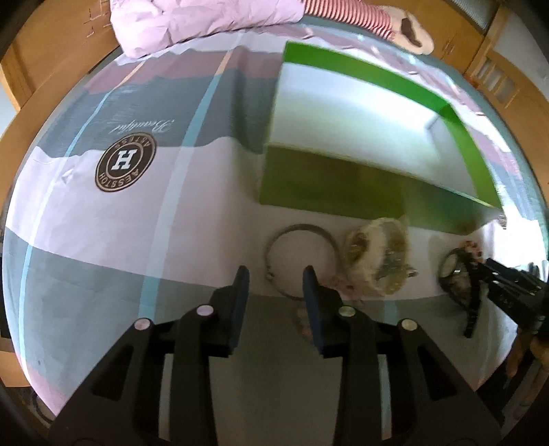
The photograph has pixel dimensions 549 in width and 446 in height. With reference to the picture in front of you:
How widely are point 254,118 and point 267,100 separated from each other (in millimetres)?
46

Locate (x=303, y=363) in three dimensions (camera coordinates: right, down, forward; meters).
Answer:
(0.022, 0.109, 0.130)

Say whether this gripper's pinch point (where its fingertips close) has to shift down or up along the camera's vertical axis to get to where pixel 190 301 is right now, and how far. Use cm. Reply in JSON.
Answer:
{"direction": "down", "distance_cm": 2.8}

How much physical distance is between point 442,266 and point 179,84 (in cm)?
42.3

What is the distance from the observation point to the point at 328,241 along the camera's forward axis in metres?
0.174

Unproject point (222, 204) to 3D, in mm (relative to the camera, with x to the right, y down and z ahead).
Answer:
(-44, -11, 176)

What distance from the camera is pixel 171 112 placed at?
22.1cm

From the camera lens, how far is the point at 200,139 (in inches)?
8.07

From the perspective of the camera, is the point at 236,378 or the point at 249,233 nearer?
the point at 236,378

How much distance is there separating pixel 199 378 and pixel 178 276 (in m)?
0.115

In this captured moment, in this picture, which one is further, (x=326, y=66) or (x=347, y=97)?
(x=347, y=97)

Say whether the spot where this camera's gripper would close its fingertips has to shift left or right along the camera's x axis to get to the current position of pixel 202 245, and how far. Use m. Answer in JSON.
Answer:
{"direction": "left", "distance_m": 0.057}

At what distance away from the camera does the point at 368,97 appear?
254mm

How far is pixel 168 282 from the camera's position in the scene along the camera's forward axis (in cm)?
14.5

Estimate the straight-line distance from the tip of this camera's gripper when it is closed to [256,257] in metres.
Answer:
0.034

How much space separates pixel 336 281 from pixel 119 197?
216 millimetres

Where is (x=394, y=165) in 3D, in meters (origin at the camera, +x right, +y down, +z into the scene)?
(0.147, -0.065, 0.223)

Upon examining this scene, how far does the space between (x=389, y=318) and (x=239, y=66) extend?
0.394 meters

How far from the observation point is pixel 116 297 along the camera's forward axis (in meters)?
0.130

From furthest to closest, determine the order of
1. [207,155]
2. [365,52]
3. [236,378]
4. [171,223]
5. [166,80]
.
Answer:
1. [365,52]
2. [166,80]
3. [207,155]
4. [171,223]
5. [236,378]

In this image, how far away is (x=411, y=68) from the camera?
0.436m

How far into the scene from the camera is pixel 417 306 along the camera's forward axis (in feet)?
0.511

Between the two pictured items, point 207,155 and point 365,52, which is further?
point 365,52

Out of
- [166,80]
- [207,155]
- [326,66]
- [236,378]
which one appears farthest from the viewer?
[166,80]

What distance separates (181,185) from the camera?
180mm

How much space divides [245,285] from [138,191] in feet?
0.480

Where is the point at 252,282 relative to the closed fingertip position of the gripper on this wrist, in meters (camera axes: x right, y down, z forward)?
(-0.016, 0.014, 0.023)
